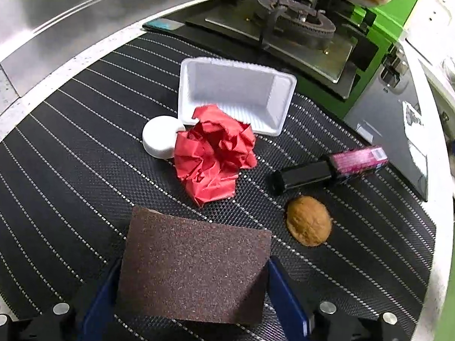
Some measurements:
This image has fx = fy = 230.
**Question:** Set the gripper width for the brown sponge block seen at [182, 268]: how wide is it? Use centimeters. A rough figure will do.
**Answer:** 5cm

